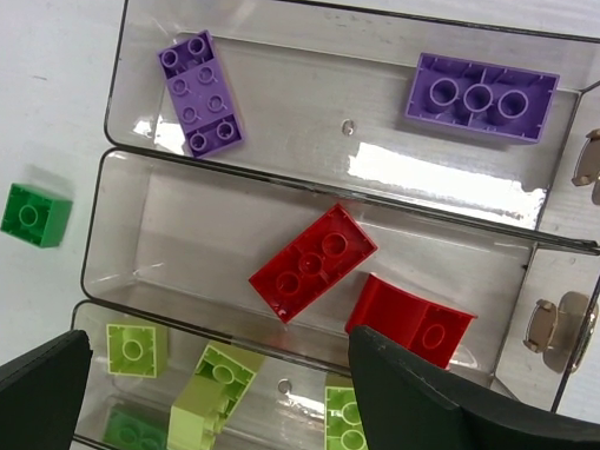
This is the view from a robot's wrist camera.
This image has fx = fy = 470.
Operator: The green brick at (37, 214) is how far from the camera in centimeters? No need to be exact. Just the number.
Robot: 28
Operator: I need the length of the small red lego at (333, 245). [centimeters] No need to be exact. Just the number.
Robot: 6
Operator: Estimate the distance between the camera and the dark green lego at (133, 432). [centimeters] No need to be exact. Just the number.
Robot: 27
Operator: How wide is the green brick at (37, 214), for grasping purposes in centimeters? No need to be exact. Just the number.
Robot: 4
